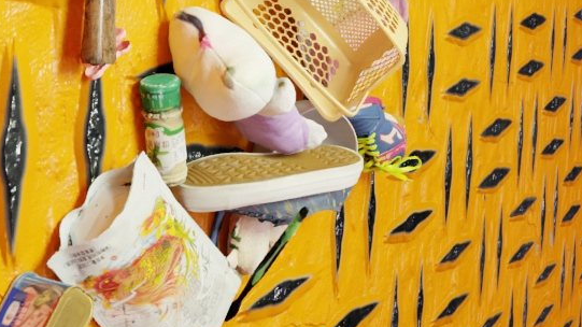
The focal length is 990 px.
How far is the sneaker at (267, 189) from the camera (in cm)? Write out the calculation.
Edge pixels: (172, 190), (361, 174)
Physical size across the line of sight ≈ 20.6 cm
Apparent size = sqrt((361 - 172)^2 + (190 - 174)^2) = 190 px
Distance from the camera = focal length * physical size / apparent size = 990 * 20.6 / 190 = 107.3 cm
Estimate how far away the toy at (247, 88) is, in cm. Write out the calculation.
Edge pixels: (176, 12), (300, 151)
Physical size across the line of sight ≈ 19.6 cm
Apparent size = sqrt((300 - 176)^2 + (151 - 12)^2) = 186 px
Distance from the camera = focal length * physical size / apparent size = 990 * 19.6 / 186 = 104.3 cm
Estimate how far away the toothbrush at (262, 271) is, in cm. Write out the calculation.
Edge pixels: (306, 209), (225, 320)
Physical size across the line of sight ≈ 15.2 cm
Apparent size = sqrt((306 - 225)^2 + (320 - 209)^2) = 137 px
Distance from the camera = focal length * physical size / apparent size = 990 * 15.2 / 137 = 109.8 cm
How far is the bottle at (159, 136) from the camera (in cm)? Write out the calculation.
Edge pixels: (159, 73), (168, 185)
Physical size across the line of sight ≈ 11.2 cm
Apparent size = sqrt((168 - 159)^2 + (185 - 73)^2) = 112 px
Distance from the camera = focal length * physical size / apparent size = 990 * 11.2 / 112 = 99.0 cm
